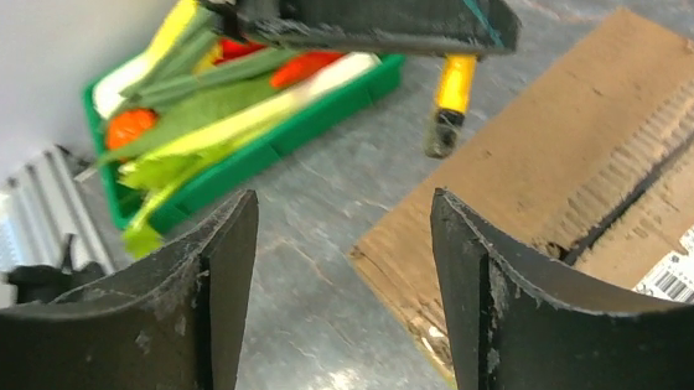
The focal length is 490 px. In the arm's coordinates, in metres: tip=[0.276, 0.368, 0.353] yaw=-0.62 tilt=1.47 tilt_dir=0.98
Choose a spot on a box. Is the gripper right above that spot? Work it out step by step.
Box: at (614, 152)
Going straight down, the gripper lands at: (410, 318)
Gap right in the image: about 0.130 m
Gap up in the image: about 0.085 m
Image right, in the arm's axes = (cos(yaw), sin(yaw)) = (cos(-0.62), sin(-0.62)) = (0.814, -0.581)
Image up, in the arm's axes = (-sin(yaw), cos(yaw)) = (0.581, 0.814)
Move = gap right * image right + gap up * image up = 0.130 * (0.814, -0.581) + 0.085 * (0.581, 0.814) = (0.155, -0.006) m
Goal = tip + move = (0.276, 0.368) + (0.155, -0.006) = (0.431, 0.362) m
Distance to move = sqrt(0.155^2 + (-0.006)^2) = 0.155 m
Lined up (within 0.02 m)? 0.155 >= 0.02, so no
